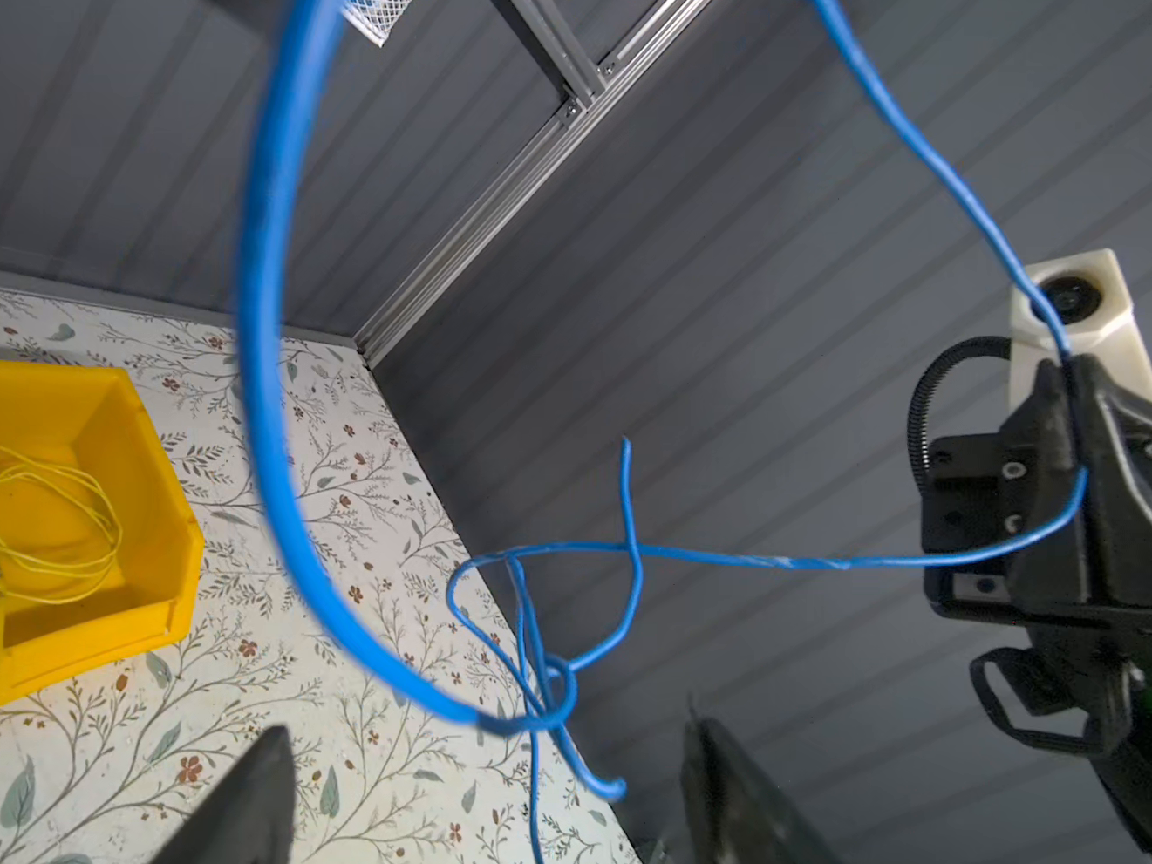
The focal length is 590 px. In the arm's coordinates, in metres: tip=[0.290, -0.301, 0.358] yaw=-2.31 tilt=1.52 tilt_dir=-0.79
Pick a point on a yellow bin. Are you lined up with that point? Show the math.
Yellow bin: at (62, 413)
Where the gripper would land if lowered straight down: below the image
Offset right in the image ≈ -0.135 m
Offset up in the image ≈ 0.307 m
Image right, in the arm's axes = (cos(yaw), sin(yaw)) = (cos(-2.31), sin(-2.31)) = (-0.674, -0.739)
Image up, in the arm's axes = (-sin(yaw), cos(yaw)) = (0.739, -0.674)
Move = offset right · image right + offset up · image up = -0.135 · (-0.674, -0.739) + 0.307 · (0.739, -0.674) = (0.318, -0.107) m
New position = tip + move = (0.290, -0.301) + (0.318, -0.107) = (0.608, -0.408) m
Length of the move = √(0.318² + (-0.107)²) = 0.336 m
Lined up (within 0.02 m)? 0.336 ≥ 0.02, so no
